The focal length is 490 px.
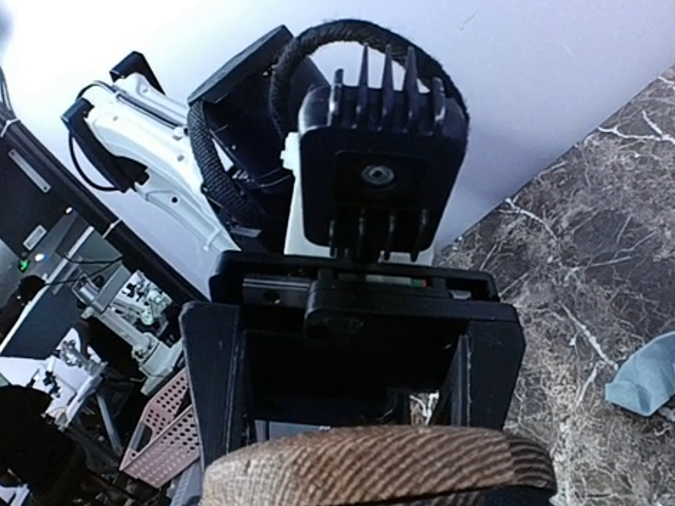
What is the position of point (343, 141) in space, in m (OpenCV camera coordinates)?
(0.001, -0.024, 0.102)

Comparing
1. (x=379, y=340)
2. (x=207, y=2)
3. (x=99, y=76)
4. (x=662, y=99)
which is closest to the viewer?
(x=379, y=340)

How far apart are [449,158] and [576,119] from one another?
61.9 centimetres

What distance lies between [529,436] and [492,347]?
235 millimetres

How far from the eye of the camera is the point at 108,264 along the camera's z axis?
2.940 feet

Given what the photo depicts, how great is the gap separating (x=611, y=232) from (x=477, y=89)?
0.293m

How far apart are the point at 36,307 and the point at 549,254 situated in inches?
35.72

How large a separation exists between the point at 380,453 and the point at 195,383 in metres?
0.085

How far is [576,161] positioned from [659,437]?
0.404 meters

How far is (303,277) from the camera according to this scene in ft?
0.558

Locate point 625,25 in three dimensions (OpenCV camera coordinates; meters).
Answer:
(0.398, -0.325, 0.557)

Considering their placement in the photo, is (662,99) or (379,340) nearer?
(379,340)

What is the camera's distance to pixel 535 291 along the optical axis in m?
0.451

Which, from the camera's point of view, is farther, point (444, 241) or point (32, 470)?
point (32, 470)

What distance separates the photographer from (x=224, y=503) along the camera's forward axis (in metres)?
0.065

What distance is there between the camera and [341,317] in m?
0.154

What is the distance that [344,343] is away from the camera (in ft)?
0.537

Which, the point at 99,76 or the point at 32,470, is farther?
the point at 32,470

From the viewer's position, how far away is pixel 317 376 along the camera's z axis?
7.00 inches

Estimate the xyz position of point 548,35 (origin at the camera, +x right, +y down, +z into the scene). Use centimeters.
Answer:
(28.1, -29.8, 58.0)

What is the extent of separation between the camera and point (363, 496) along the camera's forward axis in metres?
0.060

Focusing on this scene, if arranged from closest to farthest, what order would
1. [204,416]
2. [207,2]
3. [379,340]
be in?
[204,416] → [379,340] → [207,2]

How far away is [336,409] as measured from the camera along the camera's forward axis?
0.600 ft
